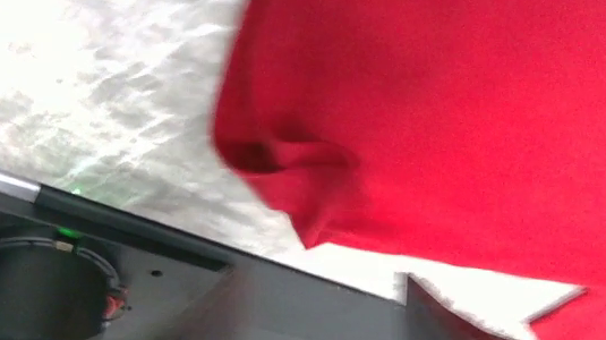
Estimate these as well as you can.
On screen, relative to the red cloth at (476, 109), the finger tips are lower.
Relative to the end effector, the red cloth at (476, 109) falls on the right.
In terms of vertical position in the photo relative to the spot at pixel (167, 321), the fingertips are further up.
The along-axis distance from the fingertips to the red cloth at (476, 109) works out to 108 mm.
